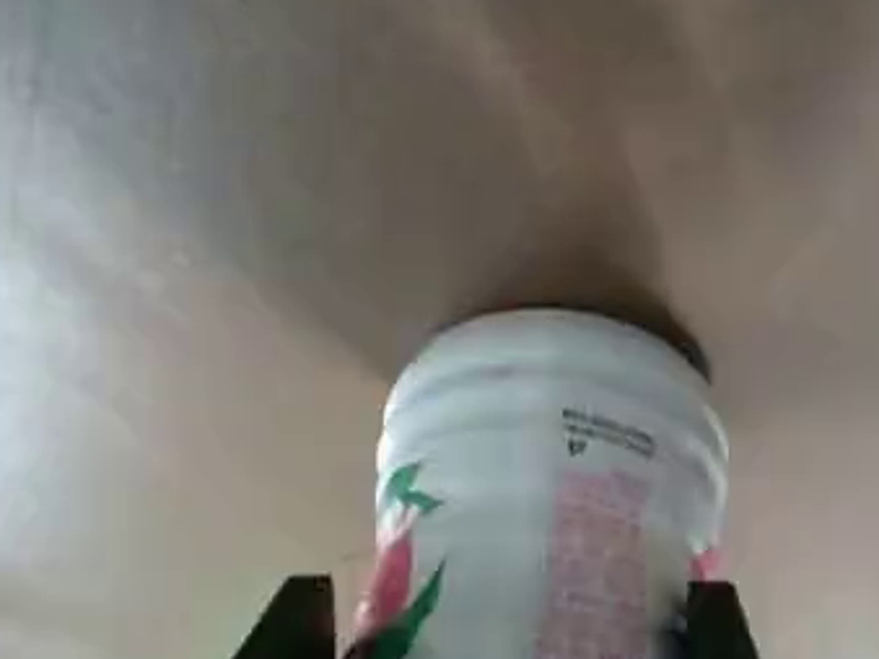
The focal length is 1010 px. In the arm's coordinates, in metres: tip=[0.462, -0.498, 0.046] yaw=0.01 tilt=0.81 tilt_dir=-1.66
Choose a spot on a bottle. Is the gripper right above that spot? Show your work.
Bottle: pixel (540, 605)
Spot straight below the gripper: (553, 340)
Gap right in the picture ~ 0.005 m
Gap up in the picture ~ 0.024 m, ignoring height (the point only appears below the landing spot because of the viewpoint)
Picture right, in the arm's axes = (cos(yaw), sin(yaw)) = (cos(0.01), sin(0.01)) = (1.000, 0.010)
Picture up, in the arm's axes = (-sin(yaw), cos(yaw)) = (-0.010, 1.000)
Move = gap right * picture right + gap up * picture up = 0.005 * (1.000, 0.010) + 0.024 * (-0.010, 1.000) = (0.005, 0.024) m
Goal = tip + move = (0.462, -0.498) + (0.005, 0.024) = (0.467, -0.474) m
Length of the move = sqrt(0.005**2 + 0.024**2) = 0.025 m
Lined up (within 0.02 m)? 0.025 >= 0.02, so no
